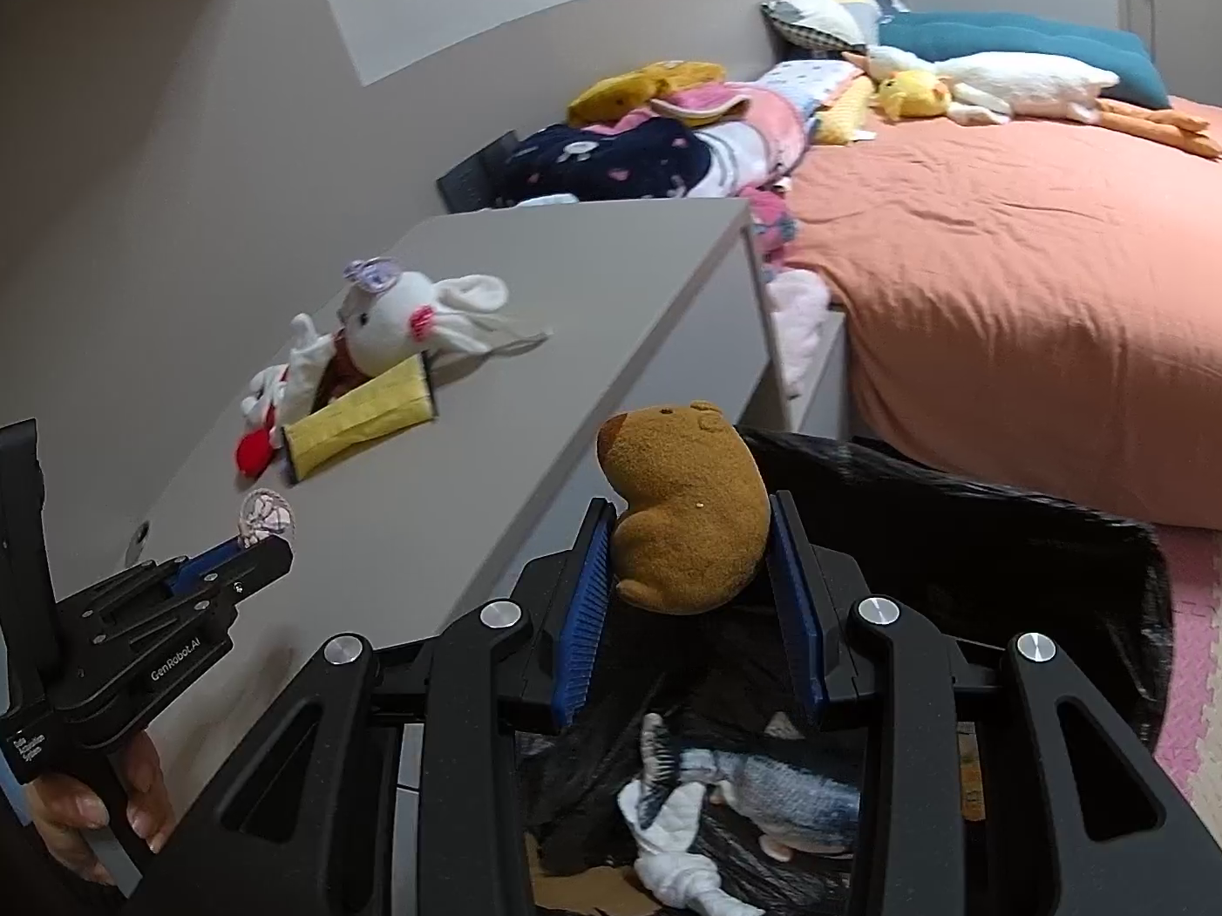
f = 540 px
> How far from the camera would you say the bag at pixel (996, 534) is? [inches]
10.7 inches
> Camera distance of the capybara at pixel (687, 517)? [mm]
102 millimeters
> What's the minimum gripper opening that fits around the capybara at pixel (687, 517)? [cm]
3.0 centimeters
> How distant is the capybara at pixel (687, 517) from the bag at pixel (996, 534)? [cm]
25.8 centimeters
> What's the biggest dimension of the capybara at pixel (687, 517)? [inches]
1.7 inches
